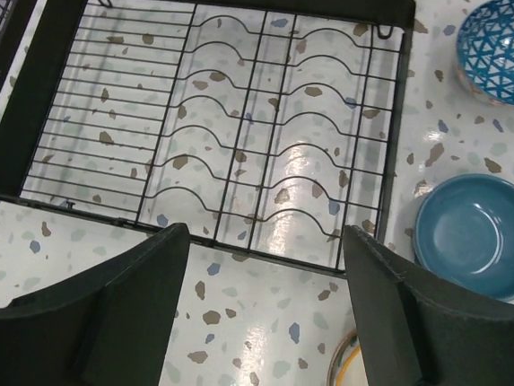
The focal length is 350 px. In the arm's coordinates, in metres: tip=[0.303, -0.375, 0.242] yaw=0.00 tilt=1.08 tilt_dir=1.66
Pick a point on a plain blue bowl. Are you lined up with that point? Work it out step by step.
Plain blue bowl: pixel (481, 232)
Spot straight below the gripper: (306, 247)
Offset right in the picture ≈ 0.176 m
Offset up in the picture ≈ 0.014 m
Picture right, in the arm's axes = (cos(yaw), sin(yaw)) = (cos(0.00), sin(0.00)) = (1.000, 0.000)
Picture up, in the arm's axes = (-sin(yaw), cos(yaw)) = (0.000, 1.000)
Move = offset right × picture right + offset up × picture up = 0.176 × (1.000, 0.000) + 0.014 × (0.000, 1.000) = (0.176, 0.014) m
Goal = tip + move = (0.303, -0.375) + (0.176, 0.014) = (0.479, -0.361) m
Length of the move = √(0.176² + 0.014²) = 0.177 m
Lined up (within 0.02 m)? 0.177 ≥ 0.02, so no
